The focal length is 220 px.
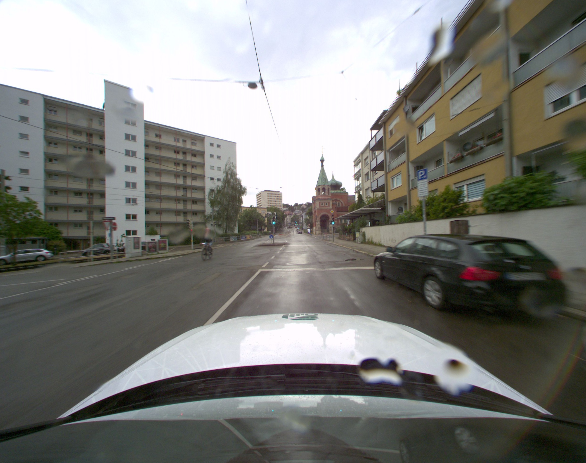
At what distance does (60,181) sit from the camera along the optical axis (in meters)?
38.1

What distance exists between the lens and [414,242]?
5.25m

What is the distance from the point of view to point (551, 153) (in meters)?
10.2

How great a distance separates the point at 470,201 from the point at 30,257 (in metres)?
40.4

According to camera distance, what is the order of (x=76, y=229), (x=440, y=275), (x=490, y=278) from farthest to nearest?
(x=76, y=229)
(x=440, y=275)
(x=490, y=278)

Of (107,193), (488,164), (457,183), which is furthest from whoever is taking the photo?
(107,193)

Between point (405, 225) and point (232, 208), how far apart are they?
39.9 metres

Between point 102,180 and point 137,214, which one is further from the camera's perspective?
point 102,180

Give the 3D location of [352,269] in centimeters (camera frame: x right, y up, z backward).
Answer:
(207, -145, -816)

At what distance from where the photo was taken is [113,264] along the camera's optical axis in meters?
13.1

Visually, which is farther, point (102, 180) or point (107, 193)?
point (102, 180)

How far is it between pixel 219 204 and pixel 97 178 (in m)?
22.0

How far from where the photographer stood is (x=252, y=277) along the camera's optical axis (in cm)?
691

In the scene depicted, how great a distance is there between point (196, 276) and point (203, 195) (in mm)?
48612

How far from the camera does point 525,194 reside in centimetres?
696

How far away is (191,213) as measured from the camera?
50.7 metres

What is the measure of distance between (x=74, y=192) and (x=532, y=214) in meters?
57.4

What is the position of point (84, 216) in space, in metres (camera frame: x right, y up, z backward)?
(-38.61, 2.54, -39.83)

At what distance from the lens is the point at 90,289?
19.6 ft

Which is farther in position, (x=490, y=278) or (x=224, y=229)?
(x=224, y=229)

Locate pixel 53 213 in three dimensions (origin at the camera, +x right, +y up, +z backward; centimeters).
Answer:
(-4166, 275, -3744)

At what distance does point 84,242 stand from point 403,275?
52.1 meters

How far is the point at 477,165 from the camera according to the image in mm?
12556
